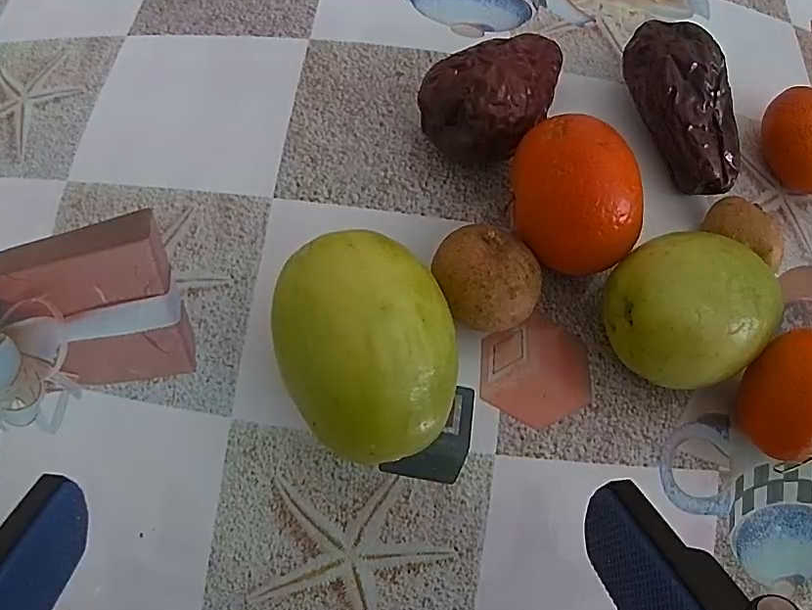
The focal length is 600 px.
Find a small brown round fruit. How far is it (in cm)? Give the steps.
Position in the image: (484, 275)
Endpoints: (465, 227), (514, 328)
Size in the image = √((514 - 465)² + (328 - 227)²) = 112 px
Real size ≈ 2.6 cm
Distance from the camera = focal length × real size / size in the image = 600 × 2.6 / 112 = 13.9 cm
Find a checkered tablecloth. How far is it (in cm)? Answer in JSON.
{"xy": [222, 84], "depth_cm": 17.9}
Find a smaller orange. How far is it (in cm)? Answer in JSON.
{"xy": [797, 392], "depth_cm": 11.3}
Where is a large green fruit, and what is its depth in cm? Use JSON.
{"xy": [363, 347], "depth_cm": 11.3}
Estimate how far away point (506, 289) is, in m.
0.132
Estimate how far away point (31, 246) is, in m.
0.165
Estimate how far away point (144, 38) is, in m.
0.188
